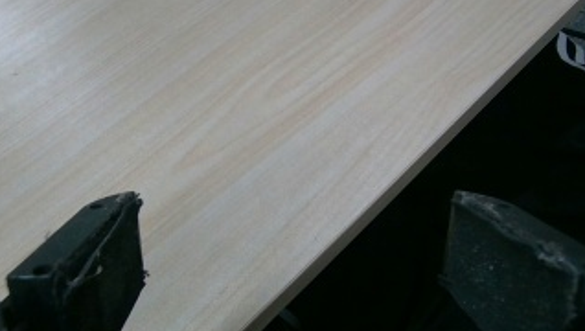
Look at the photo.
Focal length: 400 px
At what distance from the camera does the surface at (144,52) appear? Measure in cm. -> 20.3 cm
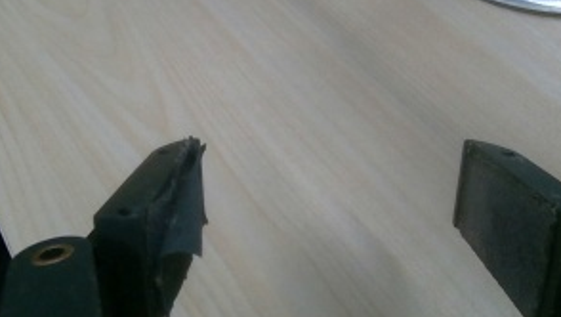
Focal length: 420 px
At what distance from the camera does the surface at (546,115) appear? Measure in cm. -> 15.9 cm
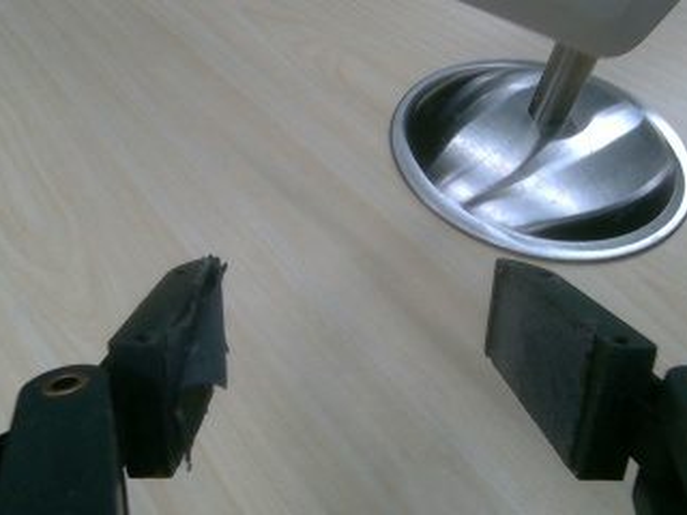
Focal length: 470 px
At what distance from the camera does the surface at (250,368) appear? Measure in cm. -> 17.4 cm
